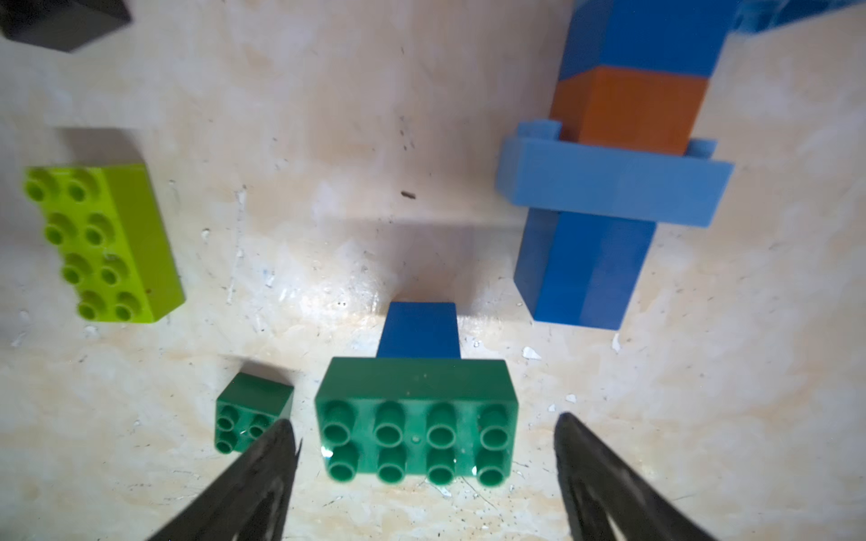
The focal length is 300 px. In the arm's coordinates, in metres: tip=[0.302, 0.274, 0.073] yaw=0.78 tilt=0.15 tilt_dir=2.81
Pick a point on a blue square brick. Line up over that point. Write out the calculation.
Blue square brick: pixel (418, 327)
Where the gripper would land: (425, 432)
Error right in the image ≈ -0.006 m
Error up in the image ≈ 0.013 m
Image right, in the arm's axes = (cos(yaw), sin(yaw)) = (cos(0.78), sin(0.78)) = (0.711, 0.703)
Image up, in the arm's axes = (-sin(yaw), cos(yaw)) = (-0.703, 0.711)
Move = error right × image right + error up × image up = -0.006 × (0.711, 0.703) + 0.013 × (-0.703, 0.711) = (-0.013, 0.005) m
Goal = tip + move = (0.302, 0.274) + (-0.013, 0.005) = (0.289, 0.279) m
Length of the move = √((-0.013)² + 0.005²) = 0.014 m
Lined up to begin with (within 0.02 m)? 0.014 < 0.02, so yes
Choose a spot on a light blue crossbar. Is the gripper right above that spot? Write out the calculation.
Light blue crossbar: pixel (614, 192)
Where the gripper would land: (425, 432)
Error right in the image ≈ 0.056 m
Error up in the image ≈ 0.068 m
Image right, in the arm's axes = (cos(yaw), sin(yaw)) = (cos(0.78), sin(0.78)) = (0.711, 0.703)
Image up, in the arm's axes = (-sin(yaw), cos(yaw)) = (-0.703, 0.711)
Move = error right × image right + error up × image up = 0.056 × (0.711, 0.703) + 0.068 × (-0.703, 0.711) = (-0.008, 0.088) m
Goal = tip + move = (0.302, 0.274) + (-0.008, 0.088) = (0.294, 0.362) m
Length of the move = √((-0.008)² + 0.088²) = 0.088 m
Lined up (within 0.02 m)? 0.088 ≥ 0.02, so no
